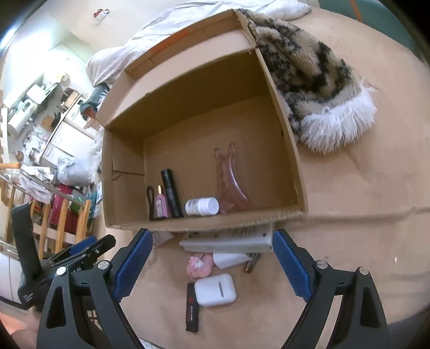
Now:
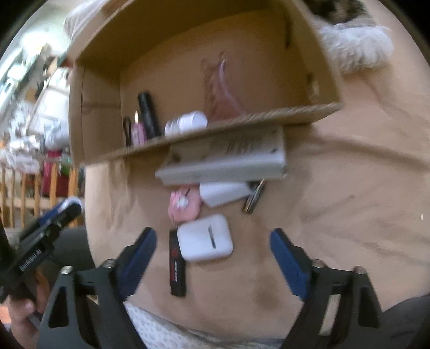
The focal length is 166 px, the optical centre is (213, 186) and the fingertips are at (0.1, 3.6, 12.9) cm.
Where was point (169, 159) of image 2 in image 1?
[189, 232]
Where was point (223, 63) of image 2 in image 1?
[231, 154]
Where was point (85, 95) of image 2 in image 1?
[115, 162]
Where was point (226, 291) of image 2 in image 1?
[230, 327]
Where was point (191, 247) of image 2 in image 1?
[204, 296]
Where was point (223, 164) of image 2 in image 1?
[230, 243]
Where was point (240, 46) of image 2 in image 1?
[245, 137]
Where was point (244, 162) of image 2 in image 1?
[245, 243]
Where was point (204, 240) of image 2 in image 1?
[215, 291]
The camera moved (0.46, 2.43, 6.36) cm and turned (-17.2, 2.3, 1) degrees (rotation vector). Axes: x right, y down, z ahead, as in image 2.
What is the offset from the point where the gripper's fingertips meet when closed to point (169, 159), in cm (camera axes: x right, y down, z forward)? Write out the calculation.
Same point in image 1: (189, 232)
Lens distortion: too large to triangulate
Estimated depth ≈ 16.7 cm
Right of the camera ≈ -4.6 cm
Down from the camera ≈ -2.8 cm
Offset = (right, down, depth) - fingertips = (-4.6, -2.8, 16.7) - (0.1, 3.6, 12.9) = (-4.7, -6.4, 3.8) cm
Between the fingers? no
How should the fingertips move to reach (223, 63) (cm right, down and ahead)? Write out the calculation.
Same point in image 1: (231, 154)
Lens distortion: too large to triangulate
Estimated depth ≈ 15.5 cm
Right of the camera ≈ 1.1 cm
Down from the camera ≈ -14.4 cm
Offset = (right, down, depth) - fingertips = (1.1, -14.4, 15.5) - (0.1, 3.6, 12.9) = (1.0, -18.0, 2.6) cm
Between the fingers? no
